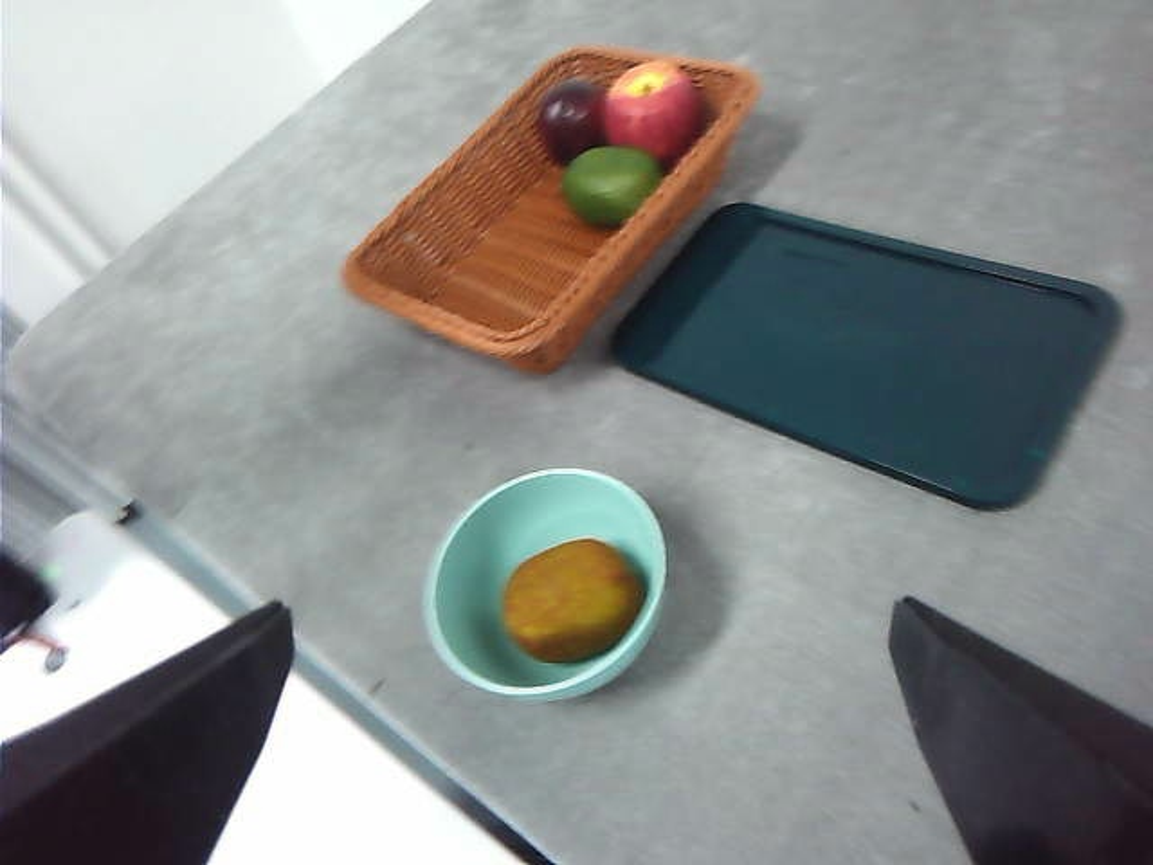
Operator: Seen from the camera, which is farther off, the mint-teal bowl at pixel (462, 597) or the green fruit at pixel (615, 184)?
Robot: green fruit
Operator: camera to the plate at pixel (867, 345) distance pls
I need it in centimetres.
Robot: 48.7
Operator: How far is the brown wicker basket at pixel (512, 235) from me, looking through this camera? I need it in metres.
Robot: 0.624
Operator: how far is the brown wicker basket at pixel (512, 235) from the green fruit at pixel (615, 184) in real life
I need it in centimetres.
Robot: 10.6
